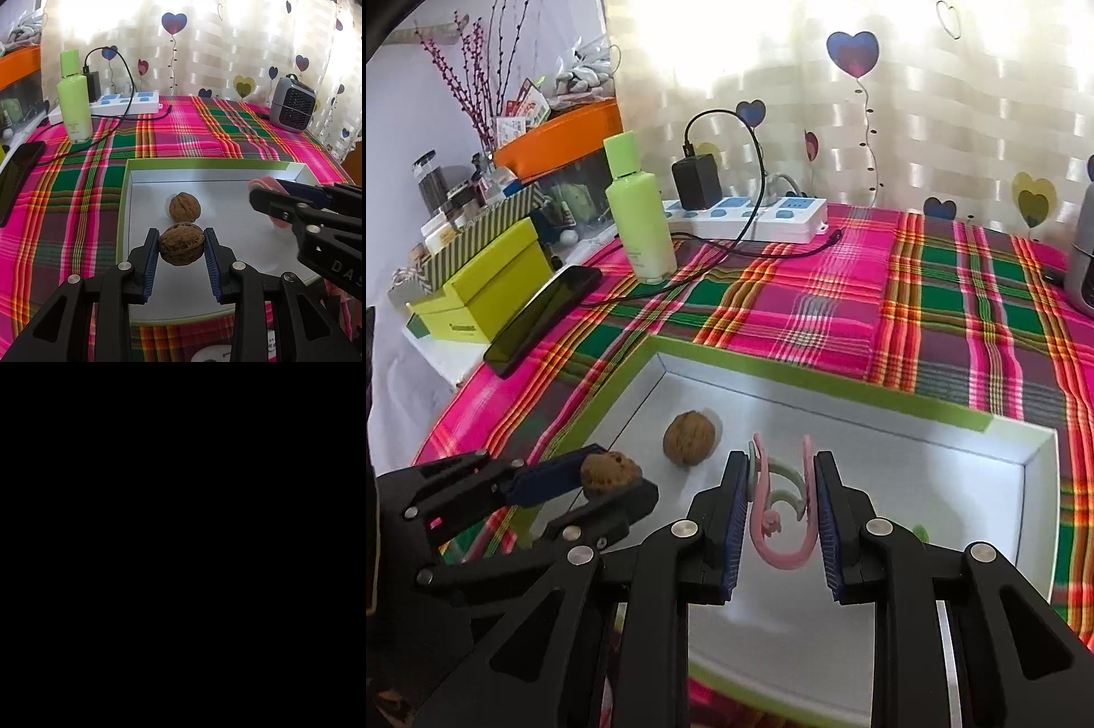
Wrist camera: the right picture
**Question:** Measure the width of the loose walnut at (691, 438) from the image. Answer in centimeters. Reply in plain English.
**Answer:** To fit around the loose walnut at (691, 438), the fingers should spread 2.6cm.

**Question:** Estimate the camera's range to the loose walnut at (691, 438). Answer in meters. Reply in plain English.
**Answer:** The loose walnut at (691, 438) sits 0.169m from the camera.

